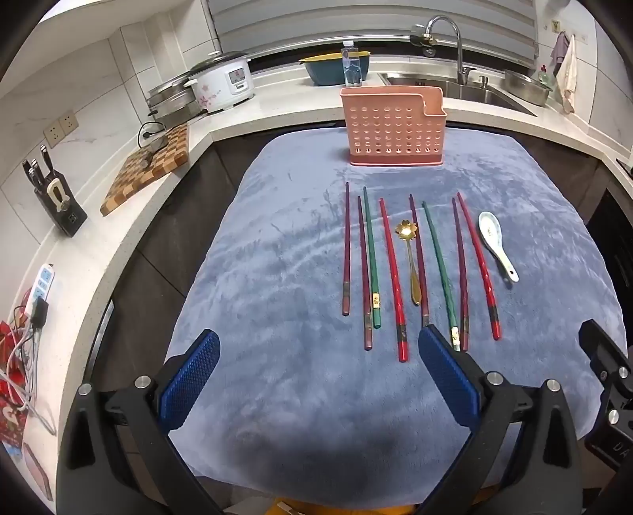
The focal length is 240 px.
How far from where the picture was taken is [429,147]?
381mm

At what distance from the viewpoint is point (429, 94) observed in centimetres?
33.9

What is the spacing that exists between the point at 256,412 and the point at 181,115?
3.633 ft

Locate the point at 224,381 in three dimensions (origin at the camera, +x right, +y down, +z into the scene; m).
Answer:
(-0.101, 0.136, 0.229)

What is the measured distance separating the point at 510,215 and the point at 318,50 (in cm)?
114.0

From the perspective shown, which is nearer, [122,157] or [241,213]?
[241,213]

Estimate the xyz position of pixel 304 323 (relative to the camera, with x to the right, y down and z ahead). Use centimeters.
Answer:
(-1.3, 7.1, 25.5)

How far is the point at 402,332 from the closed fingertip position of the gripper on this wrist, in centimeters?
13.7

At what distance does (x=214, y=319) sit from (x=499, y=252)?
370mm

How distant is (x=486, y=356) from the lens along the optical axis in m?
0.190

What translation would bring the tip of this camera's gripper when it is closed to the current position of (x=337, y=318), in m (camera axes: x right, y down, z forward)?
(0.022, 0.031, 0.123)

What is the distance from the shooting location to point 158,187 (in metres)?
0.454

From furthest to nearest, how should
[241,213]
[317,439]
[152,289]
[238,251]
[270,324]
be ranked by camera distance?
[152,289]
[241,213]
[238,251]
[270,324]
[317,439]

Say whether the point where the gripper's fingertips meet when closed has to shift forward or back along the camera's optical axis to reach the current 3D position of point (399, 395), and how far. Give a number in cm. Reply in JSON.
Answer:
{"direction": "forward", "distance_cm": 6.2}

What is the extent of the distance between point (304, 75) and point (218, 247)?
101.3 centimetres

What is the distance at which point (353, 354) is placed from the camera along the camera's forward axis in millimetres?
227

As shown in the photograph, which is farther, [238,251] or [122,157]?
[122,157]

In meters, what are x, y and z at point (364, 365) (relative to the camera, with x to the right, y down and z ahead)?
(0.047, 0.106, 0.218)

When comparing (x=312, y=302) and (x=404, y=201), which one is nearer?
(x=312, y=302)

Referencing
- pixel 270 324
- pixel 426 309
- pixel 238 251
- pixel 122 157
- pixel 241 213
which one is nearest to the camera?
pixel 426 309

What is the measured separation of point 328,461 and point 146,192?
0.608 meters

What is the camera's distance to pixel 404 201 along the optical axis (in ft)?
1.142

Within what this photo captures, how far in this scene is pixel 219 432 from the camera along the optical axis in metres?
0.190

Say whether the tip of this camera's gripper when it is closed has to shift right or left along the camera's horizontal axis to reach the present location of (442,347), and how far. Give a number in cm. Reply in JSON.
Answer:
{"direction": "right", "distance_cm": 5.3}

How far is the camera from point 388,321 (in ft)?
0.793

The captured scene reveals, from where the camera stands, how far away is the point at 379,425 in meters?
0.178

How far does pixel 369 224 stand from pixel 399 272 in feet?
0.287
